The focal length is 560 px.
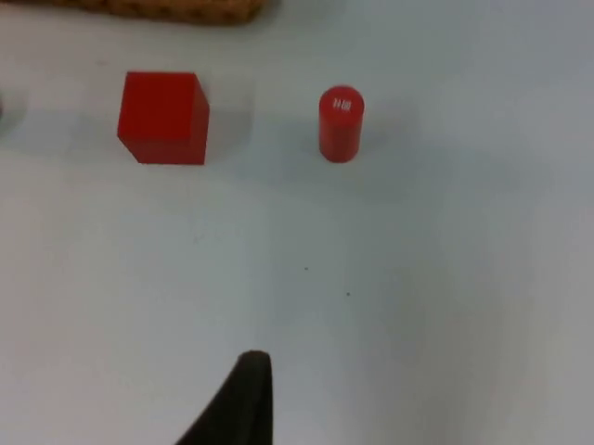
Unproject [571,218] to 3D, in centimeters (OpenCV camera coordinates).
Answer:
(18.8, -1.4, 39.0)

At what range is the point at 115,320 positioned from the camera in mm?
386

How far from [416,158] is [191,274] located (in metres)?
0.181

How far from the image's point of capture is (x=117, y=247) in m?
0.402

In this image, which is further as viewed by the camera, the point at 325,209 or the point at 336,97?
the point at 325,209

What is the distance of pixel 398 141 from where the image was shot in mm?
416

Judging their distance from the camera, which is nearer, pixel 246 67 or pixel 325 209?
pixel 325 209

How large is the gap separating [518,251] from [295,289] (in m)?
0.153

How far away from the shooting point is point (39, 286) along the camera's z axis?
397 millimetres

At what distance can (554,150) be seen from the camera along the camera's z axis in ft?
1.333

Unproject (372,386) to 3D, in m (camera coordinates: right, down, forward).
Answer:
(0.049, 0.094, 0.363)

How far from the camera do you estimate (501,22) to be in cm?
44.2

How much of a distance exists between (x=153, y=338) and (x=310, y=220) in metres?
0.134

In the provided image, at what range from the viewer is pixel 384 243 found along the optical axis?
1.286ft

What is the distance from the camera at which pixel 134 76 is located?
15.34 inches

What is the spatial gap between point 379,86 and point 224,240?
0.166m

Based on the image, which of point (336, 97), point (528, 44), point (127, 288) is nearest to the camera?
point (336, 97)

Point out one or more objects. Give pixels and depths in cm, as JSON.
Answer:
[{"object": "cylinder", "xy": [341, 122], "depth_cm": 35.6}, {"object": "cube", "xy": [162, 117], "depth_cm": 37.8}]
